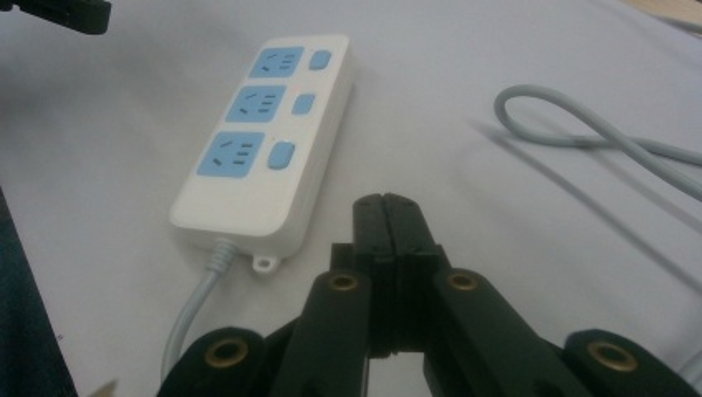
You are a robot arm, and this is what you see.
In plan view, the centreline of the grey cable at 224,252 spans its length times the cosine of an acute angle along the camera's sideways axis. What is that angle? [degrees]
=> 70 deg
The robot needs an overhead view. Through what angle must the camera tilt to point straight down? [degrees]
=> 31 deg
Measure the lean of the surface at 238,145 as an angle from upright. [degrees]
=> 81 deg
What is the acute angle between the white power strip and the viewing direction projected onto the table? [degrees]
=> 14 deg
